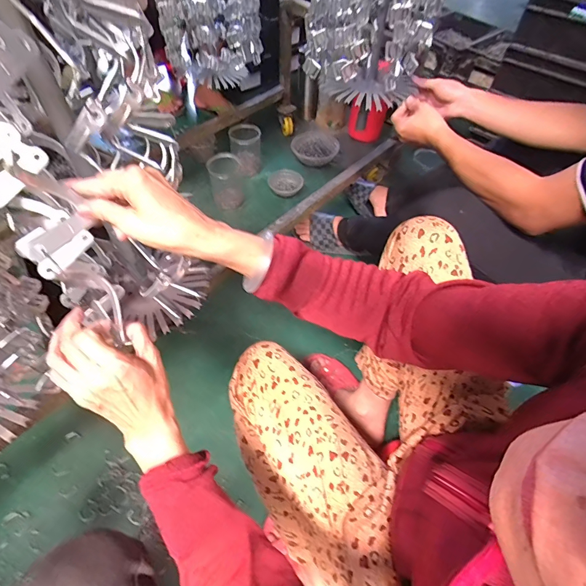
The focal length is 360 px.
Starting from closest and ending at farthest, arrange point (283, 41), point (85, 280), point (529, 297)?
1. point (529, 297)
2. point (85, 280)
3. point (283, 41)

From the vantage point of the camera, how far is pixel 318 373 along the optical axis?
0.77m

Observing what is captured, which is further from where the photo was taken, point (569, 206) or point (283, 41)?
point (283, 41)

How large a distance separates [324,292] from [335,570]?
35.6cm

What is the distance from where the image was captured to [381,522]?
0.42 meters

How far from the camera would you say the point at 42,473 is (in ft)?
2.25

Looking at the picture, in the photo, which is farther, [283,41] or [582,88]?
[283,41]

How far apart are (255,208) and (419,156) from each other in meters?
0.53

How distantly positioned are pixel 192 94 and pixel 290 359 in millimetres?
1348

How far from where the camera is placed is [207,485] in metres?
0.35

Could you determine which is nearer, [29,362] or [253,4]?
[29,362]

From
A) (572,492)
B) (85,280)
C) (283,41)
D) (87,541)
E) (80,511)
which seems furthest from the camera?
(283,41)

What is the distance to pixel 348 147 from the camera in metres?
1.42

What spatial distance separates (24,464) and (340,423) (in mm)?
631

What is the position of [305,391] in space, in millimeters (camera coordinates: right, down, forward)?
(19, 148, 537)

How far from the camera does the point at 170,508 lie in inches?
12.89

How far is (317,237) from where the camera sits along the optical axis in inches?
40.13

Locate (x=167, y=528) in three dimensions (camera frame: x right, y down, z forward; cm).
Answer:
(-11.5, 21.6, 32.8)

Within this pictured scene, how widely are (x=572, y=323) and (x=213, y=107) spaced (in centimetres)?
149.1

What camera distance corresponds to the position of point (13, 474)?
0.68 m

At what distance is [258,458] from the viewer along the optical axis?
522mm

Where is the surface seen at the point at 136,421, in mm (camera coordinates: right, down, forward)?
(-154, 127, 352)

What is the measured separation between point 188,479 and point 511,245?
566mm
